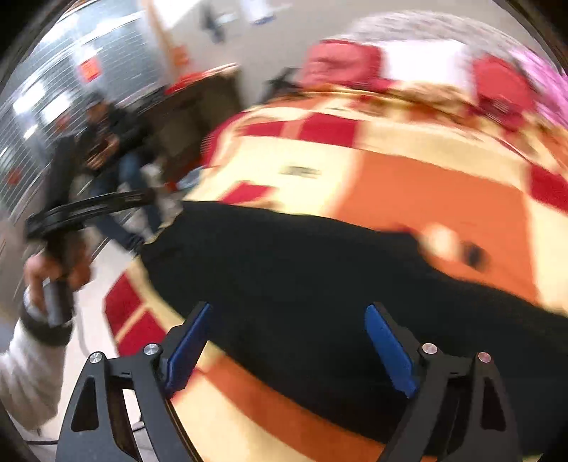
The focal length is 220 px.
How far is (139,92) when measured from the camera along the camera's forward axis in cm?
143.7

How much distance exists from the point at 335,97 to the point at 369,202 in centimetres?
63.6

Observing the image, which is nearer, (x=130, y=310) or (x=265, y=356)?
(x=265, y=356)

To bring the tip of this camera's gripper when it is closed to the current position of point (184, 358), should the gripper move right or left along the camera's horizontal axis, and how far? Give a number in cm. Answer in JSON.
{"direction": "left", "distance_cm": 4.2}

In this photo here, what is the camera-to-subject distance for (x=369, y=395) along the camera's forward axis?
0.356 feet

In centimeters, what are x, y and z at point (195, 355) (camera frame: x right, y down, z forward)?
(-4.1, 4.9, 8.2)

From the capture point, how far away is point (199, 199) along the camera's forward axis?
35.3 centimetres

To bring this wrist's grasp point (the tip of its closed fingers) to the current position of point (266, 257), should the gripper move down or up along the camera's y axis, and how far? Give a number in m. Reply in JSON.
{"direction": "up", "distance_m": 0.024}

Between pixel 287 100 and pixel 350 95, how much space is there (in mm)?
240

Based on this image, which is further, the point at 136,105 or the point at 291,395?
the point at 136,105

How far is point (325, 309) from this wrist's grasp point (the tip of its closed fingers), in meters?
0.046

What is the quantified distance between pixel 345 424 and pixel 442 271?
14.2 centimetres

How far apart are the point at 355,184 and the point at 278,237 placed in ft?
0.397

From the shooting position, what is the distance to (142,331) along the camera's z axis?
0.670ft

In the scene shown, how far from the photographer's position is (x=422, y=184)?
21.6cm

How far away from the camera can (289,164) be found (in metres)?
0.324

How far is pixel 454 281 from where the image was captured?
13.9cm

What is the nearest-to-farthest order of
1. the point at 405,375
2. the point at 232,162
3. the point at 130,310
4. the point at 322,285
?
the point at 405,375 → the point at 322,285 → the point at 130,310 → the point at 232,162

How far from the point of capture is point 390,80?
0.522m

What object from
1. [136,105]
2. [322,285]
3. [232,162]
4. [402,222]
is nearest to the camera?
[322,285]

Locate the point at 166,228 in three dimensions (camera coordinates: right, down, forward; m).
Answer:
(-0.173, -0.022, 0.276)

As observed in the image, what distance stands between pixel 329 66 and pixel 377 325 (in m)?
0.960

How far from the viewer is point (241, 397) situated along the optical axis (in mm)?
136

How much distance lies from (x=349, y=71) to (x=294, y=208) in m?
0.745

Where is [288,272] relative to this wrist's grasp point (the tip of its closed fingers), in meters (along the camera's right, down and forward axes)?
(-0.001, -0.011, 0.062)

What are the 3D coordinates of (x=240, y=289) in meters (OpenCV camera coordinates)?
(-0.044, 0.042, 0.197)

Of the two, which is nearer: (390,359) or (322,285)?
(390,359)
